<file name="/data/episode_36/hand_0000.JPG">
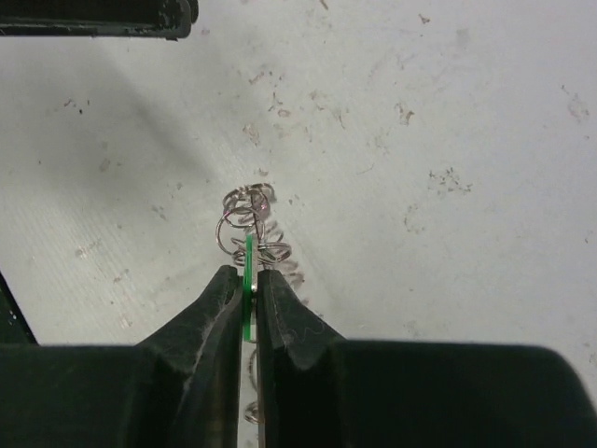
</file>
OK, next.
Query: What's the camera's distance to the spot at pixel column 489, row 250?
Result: It's about 0.352 m away.
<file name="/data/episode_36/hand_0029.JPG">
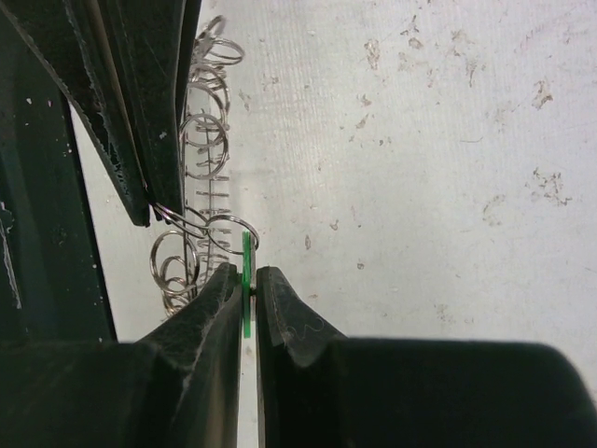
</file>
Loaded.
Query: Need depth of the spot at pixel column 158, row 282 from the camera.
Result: 0.298 m from the camera.
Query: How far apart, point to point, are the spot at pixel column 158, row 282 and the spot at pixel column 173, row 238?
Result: ~0.035 m
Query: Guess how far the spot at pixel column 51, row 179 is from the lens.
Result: The depth is 0.281 m.
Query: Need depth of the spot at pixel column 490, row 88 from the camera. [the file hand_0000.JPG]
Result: The spot at pixel column 490, row 88 sits about 0.377 m away.
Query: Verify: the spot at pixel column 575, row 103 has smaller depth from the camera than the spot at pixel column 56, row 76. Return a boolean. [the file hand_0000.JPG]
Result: False
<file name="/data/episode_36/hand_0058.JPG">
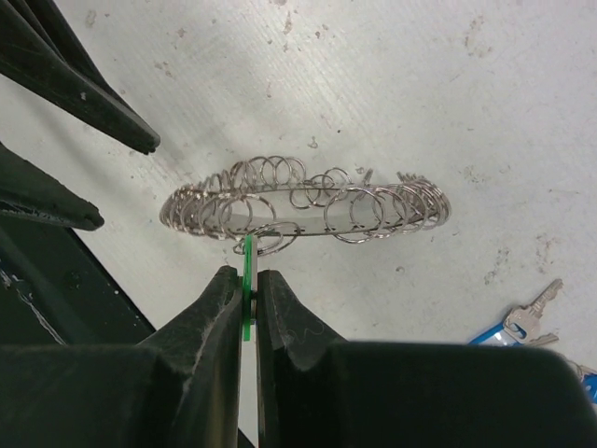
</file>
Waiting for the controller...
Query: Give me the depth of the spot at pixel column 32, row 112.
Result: The depth is 0.269 m.
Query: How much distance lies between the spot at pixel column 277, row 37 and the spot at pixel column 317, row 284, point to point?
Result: That's roughly 0.173 m.
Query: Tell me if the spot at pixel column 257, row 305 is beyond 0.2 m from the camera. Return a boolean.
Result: False
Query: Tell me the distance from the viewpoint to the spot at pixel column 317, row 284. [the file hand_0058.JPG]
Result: 0.301 m, roughly.
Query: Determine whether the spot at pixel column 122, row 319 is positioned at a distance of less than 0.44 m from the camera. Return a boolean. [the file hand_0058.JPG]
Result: True
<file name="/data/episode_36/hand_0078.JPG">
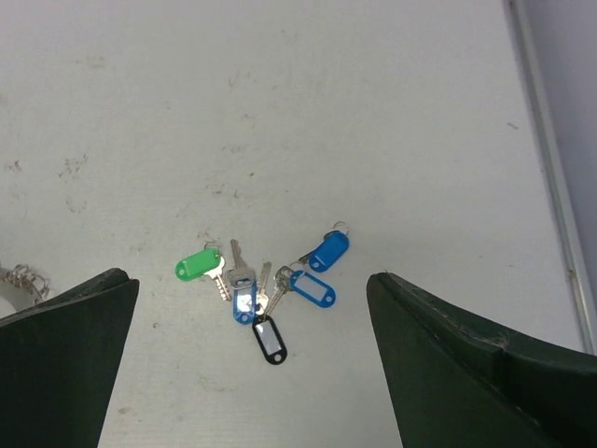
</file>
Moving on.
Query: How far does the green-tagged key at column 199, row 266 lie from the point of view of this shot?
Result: About 0.401 m from the camera.
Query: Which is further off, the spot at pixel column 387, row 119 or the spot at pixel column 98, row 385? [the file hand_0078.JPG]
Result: The more distant is the spot at pixel column 387, row 119.
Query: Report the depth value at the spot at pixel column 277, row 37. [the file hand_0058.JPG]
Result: It's about 0.267 m away.
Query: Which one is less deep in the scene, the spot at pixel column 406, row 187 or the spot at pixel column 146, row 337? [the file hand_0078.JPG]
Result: The spot at pixel column 146, row 337 is nearer.
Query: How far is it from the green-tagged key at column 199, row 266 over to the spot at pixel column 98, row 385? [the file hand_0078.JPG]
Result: About 0.296 m.
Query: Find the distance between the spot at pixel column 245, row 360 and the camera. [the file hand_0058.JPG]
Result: Around 0.312 m.
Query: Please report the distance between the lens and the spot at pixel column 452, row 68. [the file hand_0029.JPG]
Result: Its depth is about 0.311 m.
